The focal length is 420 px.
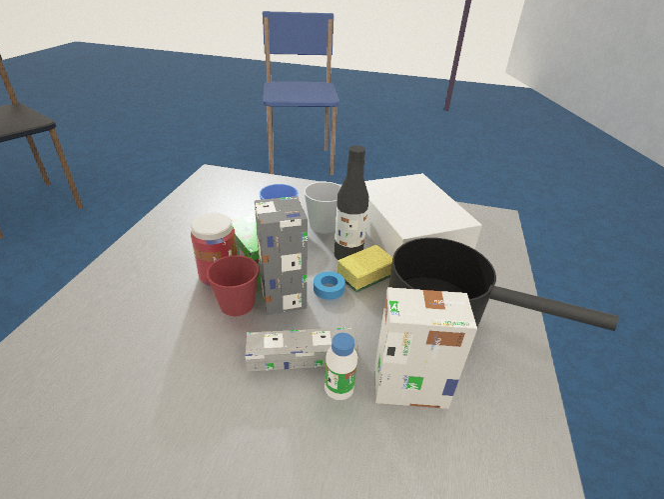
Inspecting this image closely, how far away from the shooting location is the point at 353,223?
2.602 ft

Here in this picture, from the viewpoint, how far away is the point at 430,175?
2742 millimetres

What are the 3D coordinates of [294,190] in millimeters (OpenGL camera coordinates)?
(-83, 128, -917)

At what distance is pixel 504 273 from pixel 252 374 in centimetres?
53.4

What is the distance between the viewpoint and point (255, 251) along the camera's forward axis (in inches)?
29.26

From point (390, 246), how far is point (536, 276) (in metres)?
1.386

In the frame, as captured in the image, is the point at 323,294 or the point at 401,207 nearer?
the point at 323,294

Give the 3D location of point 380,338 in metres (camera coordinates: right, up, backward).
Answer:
(0.068, -0.124, -0.582)

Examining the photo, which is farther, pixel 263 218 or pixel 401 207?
pixel 401 207

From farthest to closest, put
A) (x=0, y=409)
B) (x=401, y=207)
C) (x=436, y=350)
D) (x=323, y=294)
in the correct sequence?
(x=401, y=207) > (x=323, y=294) > (x=0, y=409) > (x=436, y=350)

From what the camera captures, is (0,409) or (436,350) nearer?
(436,350)

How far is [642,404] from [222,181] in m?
1.534

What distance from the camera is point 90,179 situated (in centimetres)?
250.5

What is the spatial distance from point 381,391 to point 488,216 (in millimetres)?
610

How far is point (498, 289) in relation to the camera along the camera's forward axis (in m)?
0.656

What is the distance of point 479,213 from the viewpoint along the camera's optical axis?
40.59 inches

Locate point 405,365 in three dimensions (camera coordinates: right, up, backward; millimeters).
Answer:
(95, -149, -540)

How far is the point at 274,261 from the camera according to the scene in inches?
25.91

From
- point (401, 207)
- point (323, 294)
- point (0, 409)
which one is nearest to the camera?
point (0, 409)

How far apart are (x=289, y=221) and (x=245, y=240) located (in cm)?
17.6

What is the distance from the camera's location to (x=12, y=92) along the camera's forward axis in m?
2.124

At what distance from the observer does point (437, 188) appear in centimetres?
94.6

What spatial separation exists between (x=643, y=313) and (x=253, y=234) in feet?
5.850
